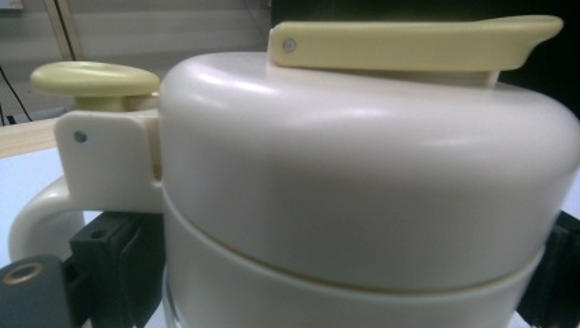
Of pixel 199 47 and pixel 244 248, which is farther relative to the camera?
pixel 199 47

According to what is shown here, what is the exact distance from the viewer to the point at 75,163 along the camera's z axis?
0.063 meters

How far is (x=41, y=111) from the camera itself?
110.5 cm

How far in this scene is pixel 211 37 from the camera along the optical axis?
129.5 centimetres

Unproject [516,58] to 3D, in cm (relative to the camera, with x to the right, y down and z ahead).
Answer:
(3.8, -1.8, 4.9)

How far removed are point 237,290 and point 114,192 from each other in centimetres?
3.5

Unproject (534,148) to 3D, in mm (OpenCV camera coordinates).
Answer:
(35, -2, 43)

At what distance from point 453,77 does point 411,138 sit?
23 millimetres

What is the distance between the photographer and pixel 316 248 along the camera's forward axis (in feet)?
0.147

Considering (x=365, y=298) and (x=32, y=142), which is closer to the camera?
(x=365, y=298)

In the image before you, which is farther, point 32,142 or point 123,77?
point 32,142

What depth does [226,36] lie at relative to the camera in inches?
51.90

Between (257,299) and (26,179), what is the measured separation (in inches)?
8.63

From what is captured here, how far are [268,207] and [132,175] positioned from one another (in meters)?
0.035

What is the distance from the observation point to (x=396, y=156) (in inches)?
1.56

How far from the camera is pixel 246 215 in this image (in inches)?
1.83

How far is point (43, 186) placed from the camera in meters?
0.190

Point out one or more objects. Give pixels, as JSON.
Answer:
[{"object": "cream handle", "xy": [41, 211]}]
